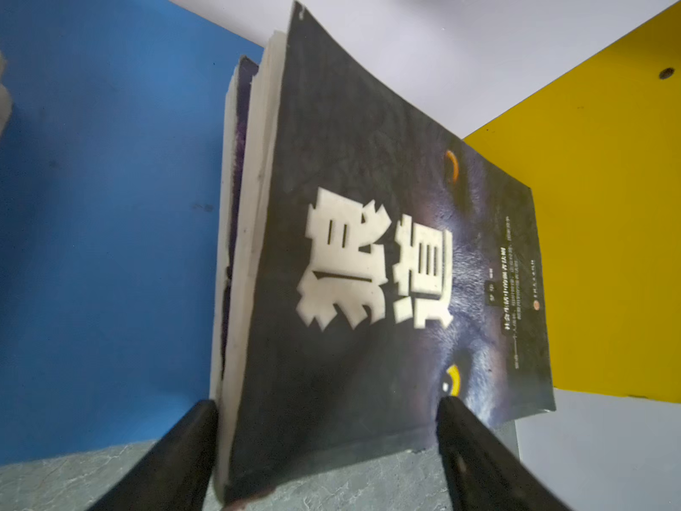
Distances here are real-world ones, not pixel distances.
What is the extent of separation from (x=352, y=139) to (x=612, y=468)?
0.58 meters

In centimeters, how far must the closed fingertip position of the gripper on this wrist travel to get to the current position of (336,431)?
1.3

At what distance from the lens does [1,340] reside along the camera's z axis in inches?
3.53

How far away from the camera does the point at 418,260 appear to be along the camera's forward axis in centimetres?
13.8

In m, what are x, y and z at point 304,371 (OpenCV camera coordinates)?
(-0.012, 0.037, 0.097)

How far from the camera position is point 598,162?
19.1 cm

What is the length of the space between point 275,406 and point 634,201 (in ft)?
0.72

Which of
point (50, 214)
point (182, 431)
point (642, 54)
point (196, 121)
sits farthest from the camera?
point (642, 54)

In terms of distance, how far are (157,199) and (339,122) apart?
0.09 meters

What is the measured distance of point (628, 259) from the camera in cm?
17.5

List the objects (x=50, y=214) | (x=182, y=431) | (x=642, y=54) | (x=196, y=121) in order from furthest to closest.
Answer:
(x=642, y=54) > (x=196, y=121) > (x=50, y=214) > (x=182, y=431)

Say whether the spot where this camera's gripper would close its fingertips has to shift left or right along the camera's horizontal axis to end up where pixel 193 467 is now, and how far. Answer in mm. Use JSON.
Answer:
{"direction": "left", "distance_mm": 35}

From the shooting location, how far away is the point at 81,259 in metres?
0.11

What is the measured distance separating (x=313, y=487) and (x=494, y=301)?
240 millimetres

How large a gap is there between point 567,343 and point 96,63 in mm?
298

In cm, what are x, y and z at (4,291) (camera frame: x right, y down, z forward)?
(-11.7, 1.2, 9.2)

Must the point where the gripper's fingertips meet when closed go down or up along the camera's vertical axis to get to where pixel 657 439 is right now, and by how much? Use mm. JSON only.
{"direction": "down", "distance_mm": 172}

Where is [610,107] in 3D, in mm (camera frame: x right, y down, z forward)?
(167, -86, 189)

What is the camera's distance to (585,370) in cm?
18.7

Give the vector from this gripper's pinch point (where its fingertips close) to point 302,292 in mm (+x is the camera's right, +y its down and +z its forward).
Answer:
(-6, -38, 4)

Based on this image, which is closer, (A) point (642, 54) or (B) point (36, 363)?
(B) point (36, 363)

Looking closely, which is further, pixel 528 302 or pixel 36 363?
pixel 528 302

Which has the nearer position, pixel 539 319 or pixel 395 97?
pixel 395 97

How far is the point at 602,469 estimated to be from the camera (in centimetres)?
43.1

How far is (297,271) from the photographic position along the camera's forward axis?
0.318ft

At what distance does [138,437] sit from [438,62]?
471mm

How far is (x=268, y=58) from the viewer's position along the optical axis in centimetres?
10.1
